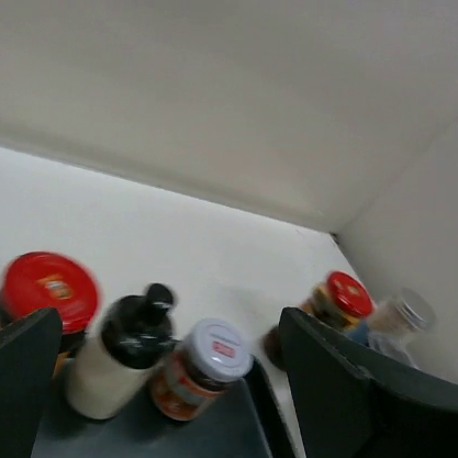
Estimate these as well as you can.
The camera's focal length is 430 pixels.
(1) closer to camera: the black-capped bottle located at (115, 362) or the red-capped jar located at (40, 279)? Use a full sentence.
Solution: Depth-wise, of the black-capped bottle located at (115, 362) and the red-capped jar located at (40, 279), the nearer is the red-capped jar.
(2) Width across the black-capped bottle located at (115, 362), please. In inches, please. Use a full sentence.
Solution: The real-world width of the black-capped bottle located at (115, 362) is close to 1.9 in.
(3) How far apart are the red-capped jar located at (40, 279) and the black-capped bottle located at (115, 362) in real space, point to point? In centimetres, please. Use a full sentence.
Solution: distance from the red-capped jar located at (40, 279) to the black-capped bottle located at (115, 362) is roughly 8.8 cm
